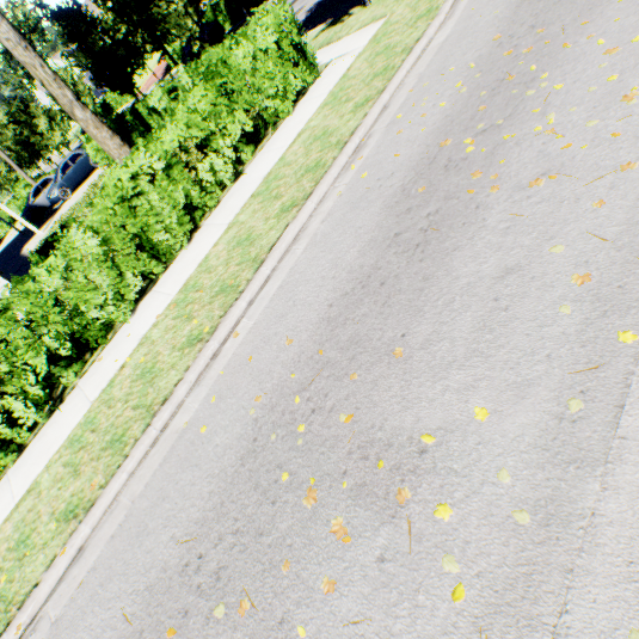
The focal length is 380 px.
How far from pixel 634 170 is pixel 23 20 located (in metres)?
82.6

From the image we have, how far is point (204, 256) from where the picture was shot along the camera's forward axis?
7209 mm

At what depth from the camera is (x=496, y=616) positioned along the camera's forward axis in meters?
2.22

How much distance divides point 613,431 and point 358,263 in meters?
3.03

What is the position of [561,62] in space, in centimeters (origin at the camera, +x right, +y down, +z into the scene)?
(301, -319, 481)

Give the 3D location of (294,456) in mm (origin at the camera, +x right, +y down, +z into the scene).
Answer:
(-242, 1300, 3609)

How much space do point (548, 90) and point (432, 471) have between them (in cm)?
468

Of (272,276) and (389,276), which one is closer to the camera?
(389,276)

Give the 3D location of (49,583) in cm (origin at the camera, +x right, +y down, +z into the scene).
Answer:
(-312, 305, 435)

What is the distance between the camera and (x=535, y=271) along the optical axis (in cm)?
335

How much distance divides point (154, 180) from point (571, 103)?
7536mm

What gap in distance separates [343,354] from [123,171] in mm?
5911

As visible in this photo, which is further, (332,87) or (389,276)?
(332,87)

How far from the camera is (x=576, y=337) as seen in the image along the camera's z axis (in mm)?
2857

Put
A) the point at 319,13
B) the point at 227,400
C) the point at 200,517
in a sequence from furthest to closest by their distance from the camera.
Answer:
1. the point at 319,13
2. the point at 227,400
3. the point at 200,517

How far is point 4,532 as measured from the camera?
5.48 metres

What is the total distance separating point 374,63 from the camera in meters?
8.08

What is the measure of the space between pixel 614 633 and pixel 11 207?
49.8 meters

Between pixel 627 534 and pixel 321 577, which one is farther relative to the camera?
pixel 321 577

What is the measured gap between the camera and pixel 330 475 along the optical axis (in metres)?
3.29

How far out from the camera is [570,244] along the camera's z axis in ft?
10.9

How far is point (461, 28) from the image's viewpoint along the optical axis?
702cm

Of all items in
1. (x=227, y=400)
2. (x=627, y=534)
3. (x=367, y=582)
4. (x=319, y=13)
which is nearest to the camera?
(x=627, y=534)
